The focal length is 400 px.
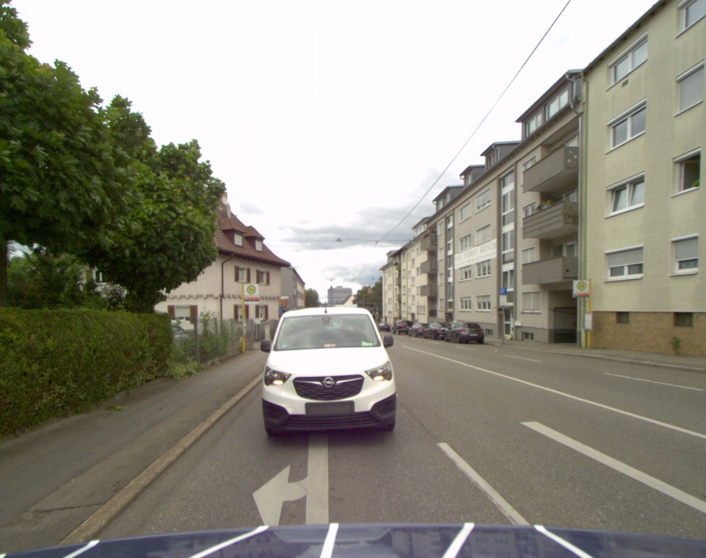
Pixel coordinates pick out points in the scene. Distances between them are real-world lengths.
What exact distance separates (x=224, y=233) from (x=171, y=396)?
23.3 m

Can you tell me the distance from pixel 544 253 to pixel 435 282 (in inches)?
985

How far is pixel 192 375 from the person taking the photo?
34.9 feet

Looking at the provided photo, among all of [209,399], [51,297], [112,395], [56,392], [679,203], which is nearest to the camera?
[56,392]

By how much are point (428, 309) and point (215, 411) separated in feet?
147

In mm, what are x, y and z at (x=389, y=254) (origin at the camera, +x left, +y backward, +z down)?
(-7038, -81338, -4468)

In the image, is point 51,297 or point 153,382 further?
point 51,297

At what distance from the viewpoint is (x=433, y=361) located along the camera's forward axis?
49.1 ft

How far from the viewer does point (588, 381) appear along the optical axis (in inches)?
405

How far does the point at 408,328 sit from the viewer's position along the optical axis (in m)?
46.1

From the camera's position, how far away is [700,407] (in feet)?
23.9

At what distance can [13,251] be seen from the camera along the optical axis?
4.57 metres

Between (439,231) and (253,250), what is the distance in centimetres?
2220

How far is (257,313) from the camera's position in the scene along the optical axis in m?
32.4

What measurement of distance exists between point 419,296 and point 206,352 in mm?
44451

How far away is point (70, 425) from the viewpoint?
5.69 meters

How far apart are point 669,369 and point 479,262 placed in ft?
72.1

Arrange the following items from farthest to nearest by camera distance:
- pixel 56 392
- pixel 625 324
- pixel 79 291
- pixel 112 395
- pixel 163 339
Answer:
1. pixel 625 324
2. pixel 79 291
3. pixel 163 339
4. pixel 112 395
5. pixel 56 392

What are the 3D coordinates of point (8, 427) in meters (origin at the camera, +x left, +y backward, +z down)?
(4.10, -4.38, 1.76)

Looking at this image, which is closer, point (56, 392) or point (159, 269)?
point (56, 392)

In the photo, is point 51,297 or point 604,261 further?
point 604,261

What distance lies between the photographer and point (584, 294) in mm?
19381

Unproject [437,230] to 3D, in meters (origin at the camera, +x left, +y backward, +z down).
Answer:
(-9.36, -46.57, -5.18)
